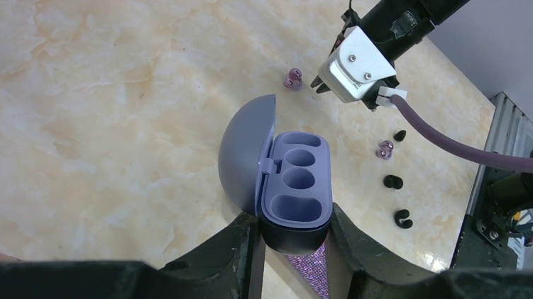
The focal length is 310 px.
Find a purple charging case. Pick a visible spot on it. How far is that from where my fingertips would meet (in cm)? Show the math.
Where the fingertips would meet: at (293, 210), depth ≈ 14.9 cm
Purple charging case: at (272, 169), depth ≈ 12.2 cm
Ahead = object depth - fingertip depth = 12.2 - 14.9 = -2.7 cm
Right of the fingertips ≈ -0.8 cm
Down from the fingertips ≈ -1.9 cm
Straight-line distance = sqrt(ahead^2 + right^2 + down^2) = sqrt((-2.7)^2 + (-0.8)^2 + (-1.9)^2) = 3.4 cm
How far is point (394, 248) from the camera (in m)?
0.400
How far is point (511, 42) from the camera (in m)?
0.639
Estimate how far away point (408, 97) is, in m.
0.541
